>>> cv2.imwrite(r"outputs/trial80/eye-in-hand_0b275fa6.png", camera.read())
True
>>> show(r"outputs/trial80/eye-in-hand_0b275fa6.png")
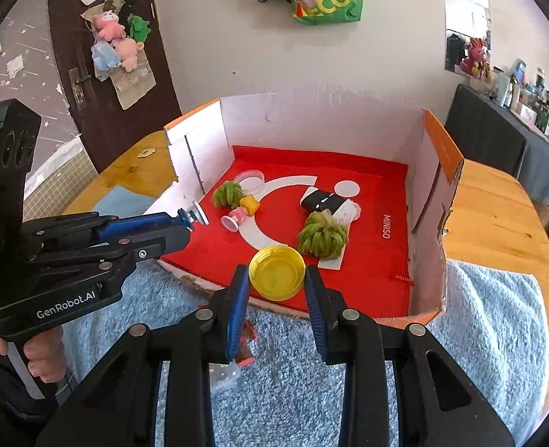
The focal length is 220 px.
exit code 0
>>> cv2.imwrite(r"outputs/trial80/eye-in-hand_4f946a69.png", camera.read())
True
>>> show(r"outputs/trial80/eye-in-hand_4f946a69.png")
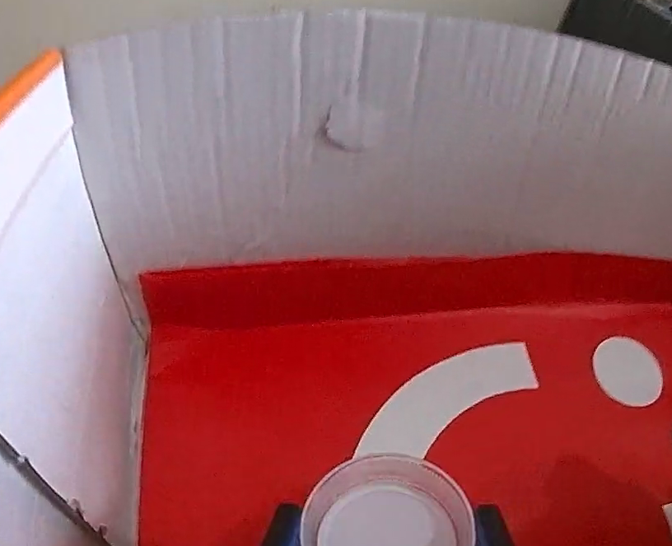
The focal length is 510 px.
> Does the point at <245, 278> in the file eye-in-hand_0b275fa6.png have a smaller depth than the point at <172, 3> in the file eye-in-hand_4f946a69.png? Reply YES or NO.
YES
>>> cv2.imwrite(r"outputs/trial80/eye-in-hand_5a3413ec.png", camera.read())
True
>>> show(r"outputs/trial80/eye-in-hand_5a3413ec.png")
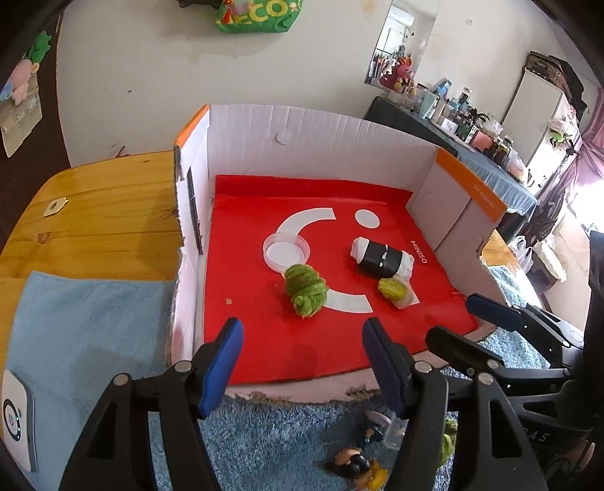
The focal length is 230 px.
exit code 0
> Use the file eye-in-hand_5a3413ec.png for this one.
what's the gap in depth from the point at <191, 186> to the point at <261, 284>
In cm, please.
4.1
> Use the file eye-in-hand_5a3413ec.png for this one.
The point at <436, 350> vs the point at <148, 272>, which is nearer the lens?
point at <436, 350>
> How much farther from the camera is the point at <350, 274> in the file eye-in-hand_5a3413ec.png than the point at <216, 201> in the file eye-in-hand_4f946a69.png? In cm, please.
6.4
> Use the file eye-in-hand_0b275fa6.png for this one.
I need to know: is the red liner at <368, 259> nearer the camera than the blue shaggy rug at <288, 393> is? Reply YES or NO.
NO
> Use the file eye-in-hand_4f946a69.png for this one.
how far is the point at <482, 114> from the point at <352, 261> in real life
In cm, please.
6.4
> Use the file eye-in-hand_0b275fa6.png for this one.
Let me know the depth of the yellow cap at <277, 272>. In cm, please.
12.3
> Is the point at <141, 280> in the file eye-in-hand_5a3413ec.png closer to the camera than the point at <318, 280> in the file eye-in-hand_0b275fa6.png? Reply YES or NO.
NO
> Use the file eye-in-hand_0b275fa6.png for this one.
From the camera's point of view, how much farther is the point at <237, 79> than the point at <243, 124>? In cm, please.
88.0
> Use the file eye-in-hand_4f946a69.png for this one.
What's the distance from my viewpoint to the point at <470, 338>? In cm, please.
18.0
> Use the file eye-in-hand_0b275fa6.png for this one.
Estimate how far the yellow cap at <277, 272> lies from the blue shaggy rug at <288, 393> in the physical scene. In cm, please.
9.8
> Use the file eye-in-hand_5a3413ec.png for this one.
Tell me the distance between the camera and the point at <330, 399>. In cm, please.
10.6
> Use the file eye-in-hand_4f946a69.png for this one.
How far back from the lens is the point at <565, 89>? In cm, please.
13.7
